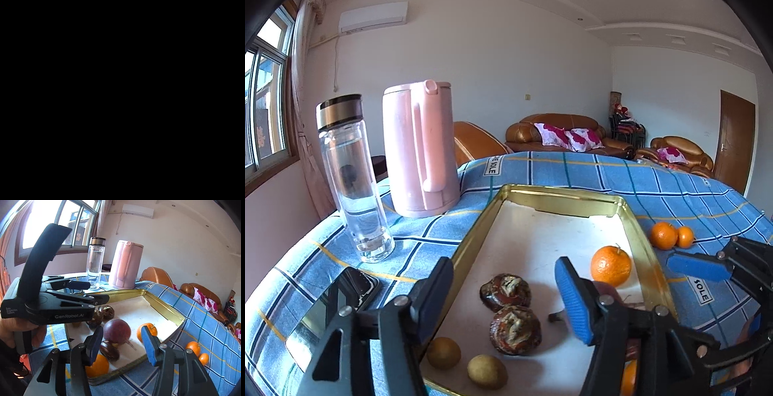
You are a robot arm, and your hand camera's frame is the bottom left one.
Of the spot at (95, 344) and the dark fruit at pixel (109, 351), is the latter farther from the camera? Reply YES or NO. YES
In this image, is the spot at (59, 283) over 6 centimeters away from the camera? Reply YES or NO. YES
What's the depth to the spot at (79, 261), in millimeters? approximately 1487 millimeters
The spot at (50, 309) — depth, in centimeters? approximately 6.6 centimeters
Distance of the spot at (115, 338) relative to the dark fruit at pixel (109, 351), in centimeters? approximately 2.4 centimeters
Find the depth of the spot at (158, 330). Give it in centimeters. approximately 22.8 centimeters
